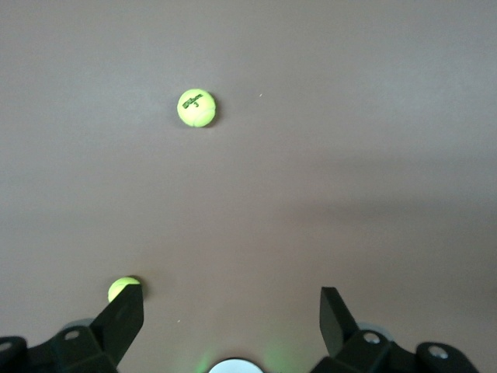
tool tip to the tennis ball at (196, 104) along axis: 38cm
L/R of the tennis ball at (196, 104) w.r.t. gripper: left
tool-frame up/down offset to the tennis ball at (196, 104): 18cm up
